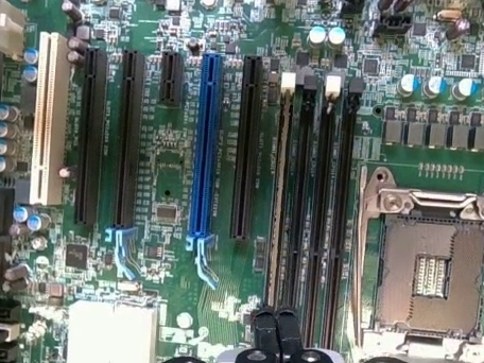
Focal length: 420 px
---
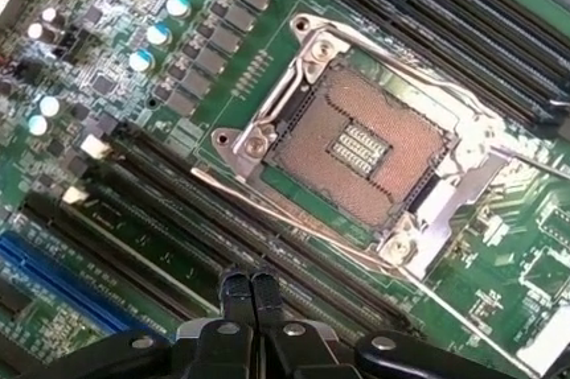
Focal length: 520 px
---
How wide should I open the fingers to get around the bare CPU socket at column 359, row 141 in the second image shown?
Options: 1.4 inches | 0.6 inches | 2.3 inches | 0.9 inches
2.3 inches

